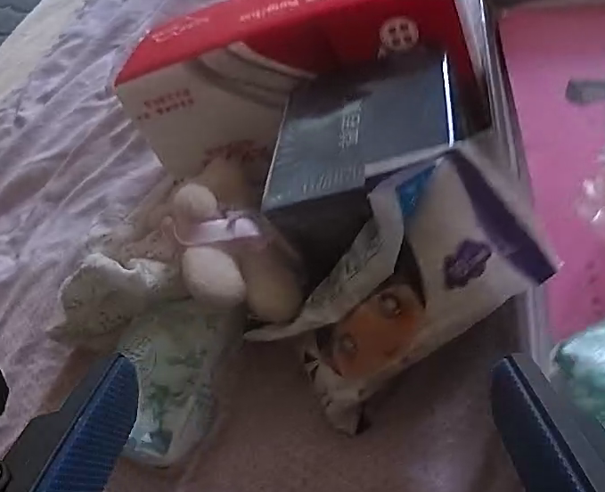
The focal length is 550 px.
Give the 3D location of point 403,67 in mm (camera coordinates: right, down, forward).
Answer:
(41, -72, 212)

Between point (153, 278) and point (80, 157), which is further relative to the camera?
point (80, 157)

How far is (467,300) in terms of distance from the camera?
16.3cm

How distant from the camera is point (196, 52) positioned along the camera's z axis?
247 mm

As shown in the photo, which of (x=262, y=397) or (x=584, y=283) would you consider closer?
(x=584, y=283)

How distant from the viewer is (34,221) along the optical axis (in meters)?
0.370

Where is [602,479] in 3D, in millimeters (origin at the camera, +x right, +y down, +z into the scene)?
(46, 37, 71)

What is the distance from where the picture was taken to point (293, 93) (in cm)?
23.7

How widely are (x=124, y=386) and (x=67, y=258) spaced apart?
236mm

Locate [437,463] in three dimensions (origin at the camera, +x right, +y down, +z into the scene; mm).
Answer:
(46, 77, 178)

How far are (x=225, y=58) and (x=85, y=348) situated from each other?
163 mm

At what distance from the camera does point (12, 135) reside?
0.455 metres

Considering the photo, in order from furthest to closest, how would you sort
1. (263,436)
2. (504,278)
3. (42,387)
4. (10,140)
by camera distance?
(10,140), (42,387), (263,436), (504,278)

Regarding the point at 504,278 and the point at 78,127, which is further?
the point at 78,127

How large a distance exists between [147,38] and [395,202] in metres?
0.201

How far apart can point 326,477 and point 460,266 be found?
0.305ft

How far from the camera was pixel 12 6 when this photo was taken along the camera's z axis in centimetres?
72.5

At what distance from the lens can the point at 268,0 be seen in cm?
25.0

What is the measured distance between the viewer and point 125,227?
12.54 inches

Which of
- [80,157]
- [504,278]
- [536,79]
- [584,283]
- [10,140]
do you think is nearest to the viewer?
[504,278]

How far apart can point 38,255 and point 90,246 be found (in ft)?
0.159

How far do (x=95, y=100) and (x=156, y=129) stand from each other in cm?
19.1

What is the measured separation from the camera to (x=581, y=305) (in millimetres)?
181
